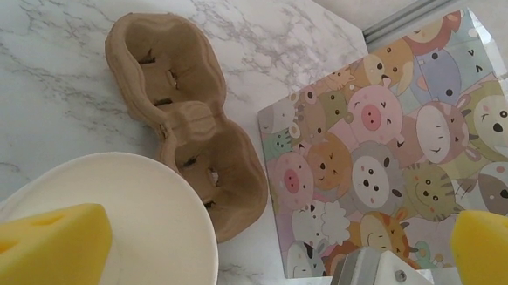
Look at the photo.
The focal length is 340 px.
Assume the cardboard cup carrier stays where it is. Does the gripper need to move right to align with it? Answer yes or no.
No.
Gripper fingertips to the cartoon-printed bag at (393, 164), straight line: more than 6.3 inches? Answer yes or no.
Yes.
